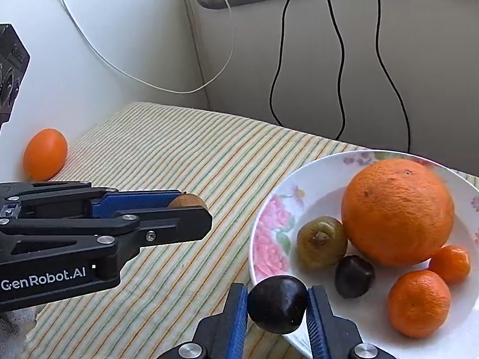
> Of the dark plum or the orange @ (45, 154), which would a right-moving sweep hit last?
the dark plum
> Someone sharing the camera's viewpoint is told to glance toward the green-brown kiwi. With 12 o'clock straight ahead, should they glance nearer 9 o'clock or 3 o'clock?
3 o'clock
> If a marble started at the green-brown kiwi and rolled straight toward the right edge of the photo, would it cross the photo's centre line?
no
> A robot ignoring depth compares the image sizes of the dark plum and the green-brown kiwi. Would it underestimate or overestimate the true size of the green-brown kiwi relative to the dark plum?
underestimate
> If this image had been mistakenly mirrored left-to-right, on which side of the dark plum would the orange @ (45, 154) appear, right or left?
right
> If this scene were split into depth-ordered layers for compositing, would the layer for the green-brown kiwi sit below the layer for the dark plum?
yes
